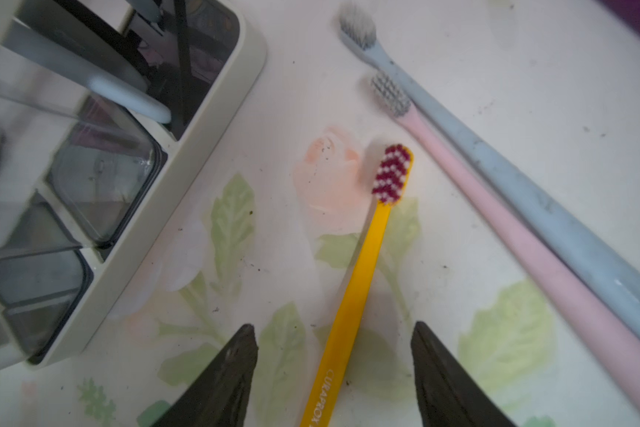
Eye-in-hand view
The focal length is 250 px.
1. to reach the yellow toothbrush at (357,287) the gripper should move how much each direction in its frame
In millimetres, please. No need to be exact. Count right and down and forward as positive.
[10, -4, 21]
